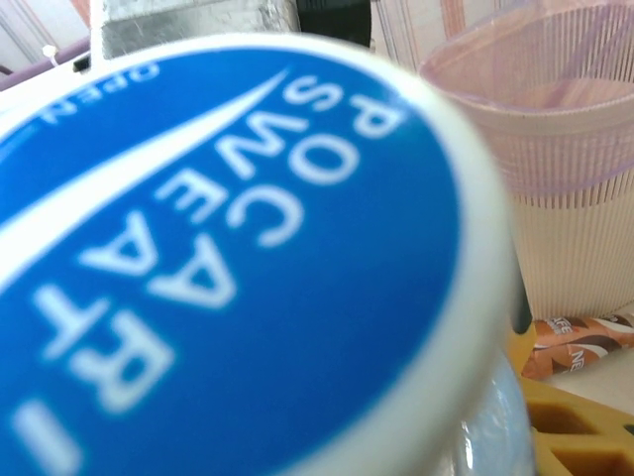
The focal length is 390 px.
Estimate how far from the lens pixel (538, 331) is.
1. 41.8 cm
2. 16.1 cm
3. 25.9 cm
1

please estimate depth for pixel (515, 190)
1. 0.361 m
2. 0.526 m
1

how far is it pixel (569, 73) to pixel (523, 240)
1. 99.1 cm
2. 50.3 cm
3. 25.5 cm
3

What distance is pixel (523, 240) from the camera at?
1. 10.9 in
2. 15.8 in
2

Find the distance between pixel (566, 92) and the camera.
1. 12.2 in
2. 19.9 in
2

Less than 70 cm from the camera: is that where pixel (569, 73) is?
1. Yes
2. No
1

